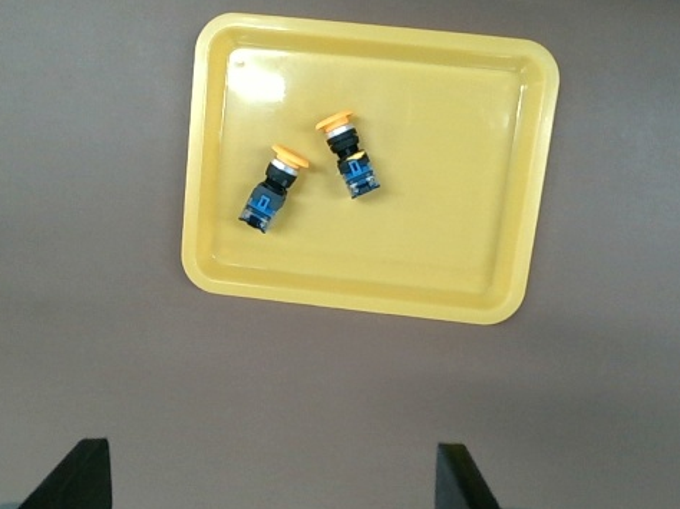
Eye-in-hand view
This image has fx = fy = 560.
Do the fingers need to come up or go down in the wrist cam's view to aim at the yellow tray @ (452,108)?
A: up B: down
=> A
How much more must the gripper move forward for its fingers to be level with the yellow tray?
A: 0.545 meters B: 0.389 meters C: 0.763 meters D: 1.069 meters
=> B
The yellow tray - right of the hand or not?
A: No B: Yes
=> B
